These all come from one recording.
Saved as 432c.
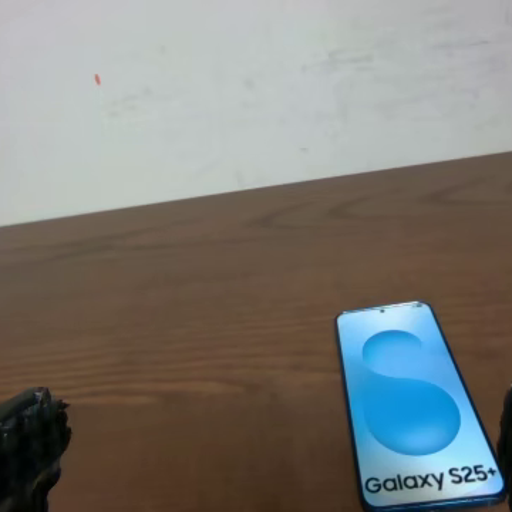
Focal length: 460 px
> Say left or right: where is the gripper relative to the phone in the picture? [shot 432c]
left
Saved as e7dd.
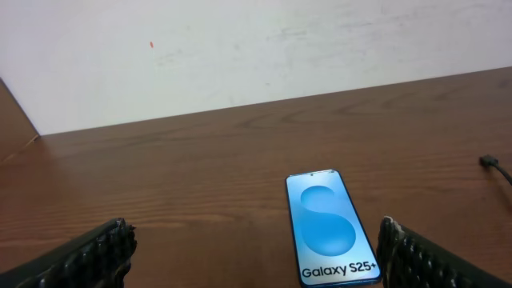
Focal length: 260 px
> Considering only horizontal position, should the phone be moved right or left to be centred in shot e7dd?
left
